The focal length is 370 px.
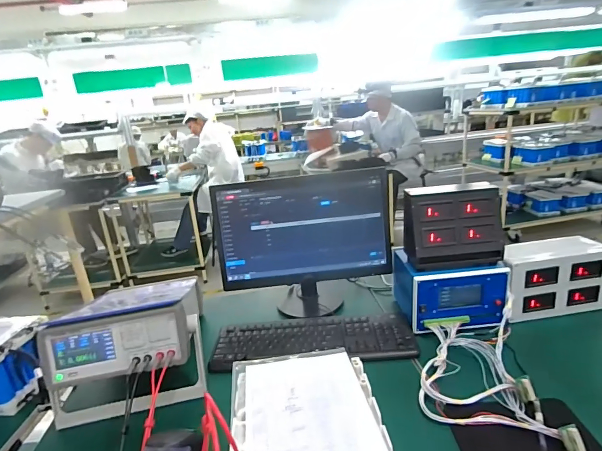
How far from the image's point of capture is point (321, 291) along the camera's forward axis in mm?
1057

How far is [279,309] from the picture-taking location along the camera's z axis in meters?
0.983

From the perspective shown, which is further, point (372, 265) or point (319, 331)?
point (372, 265)

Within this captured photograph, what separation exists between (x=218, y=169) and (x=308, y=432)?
2603mm

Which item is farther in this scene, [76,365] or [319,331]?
[319,331]

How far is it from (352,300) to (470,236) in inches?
14.17

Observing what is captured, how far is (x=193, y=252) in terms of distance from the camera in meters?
2.766

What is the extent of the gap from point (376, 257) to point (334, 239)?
0.382 feet

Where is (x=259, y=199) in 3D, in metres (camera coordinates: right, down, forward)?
(-0.102, -0.065, 0.902)

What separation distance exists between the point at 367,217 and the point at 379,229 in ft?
0.148

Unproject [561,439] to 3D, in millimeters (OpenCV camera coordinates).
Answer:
(376, 310, 528)

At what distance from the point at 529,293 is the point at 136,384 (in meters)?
0.796

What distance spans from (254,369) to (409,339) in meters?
0.385

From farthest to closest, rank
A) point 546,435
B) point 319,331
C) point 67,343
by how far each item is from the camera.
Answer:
point 319,331 → point 67,343 → point 546,435

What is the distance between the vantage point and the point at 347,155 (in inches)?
109.80

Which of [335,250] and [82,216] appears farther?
[82,216]

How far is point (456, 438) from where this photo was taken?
56.3 centimetres

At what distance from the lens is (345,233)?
917 millimetres

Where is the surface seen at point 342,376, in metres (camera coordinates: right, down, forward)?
(0.056, 0.203, 0.491)

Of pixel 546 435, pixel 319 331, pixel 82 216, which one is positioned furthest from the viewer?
pixel 82 216

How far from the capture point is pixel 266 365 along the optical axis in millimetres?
521

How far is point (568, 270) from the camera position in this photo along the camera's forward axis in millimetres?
786

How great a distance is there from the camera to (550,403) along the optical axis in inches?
24.04
